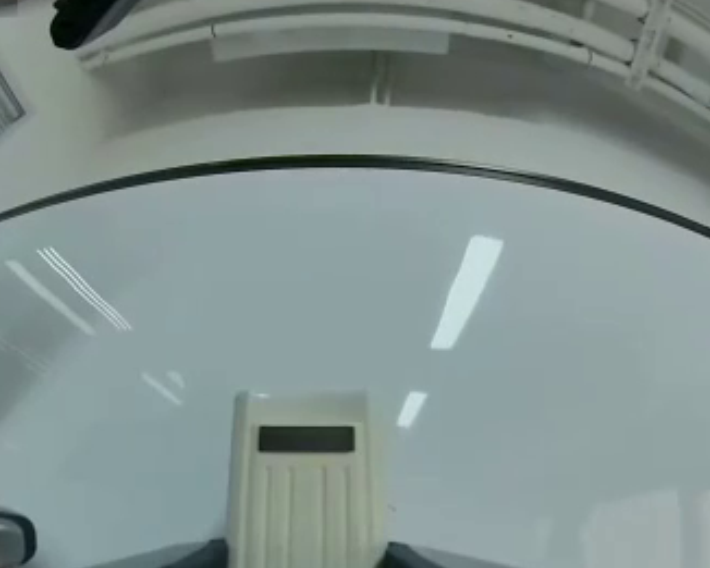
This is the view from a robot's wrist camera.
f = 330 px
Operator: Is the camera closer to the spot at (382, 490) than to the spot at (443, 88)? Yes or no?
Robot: Yes.
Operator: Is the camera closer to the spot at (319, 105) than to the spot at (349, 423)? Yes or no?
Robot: No.
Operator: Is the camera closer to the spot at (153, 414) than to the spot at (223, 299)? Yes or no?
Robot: Yes.
